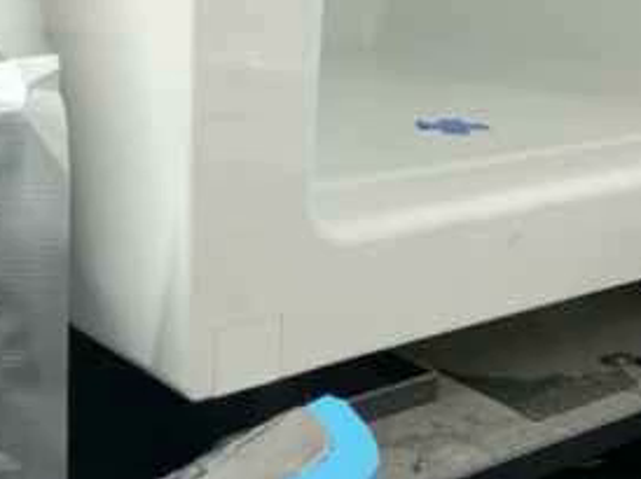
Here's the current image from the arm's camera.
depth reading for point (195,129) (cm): 20.4
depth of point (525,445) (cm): 24.0
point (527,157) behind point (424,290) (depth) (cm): 6.4
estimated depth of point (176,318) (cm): 21.8
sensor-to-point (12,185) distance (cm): 18.7
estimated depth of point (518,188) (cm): 28.8
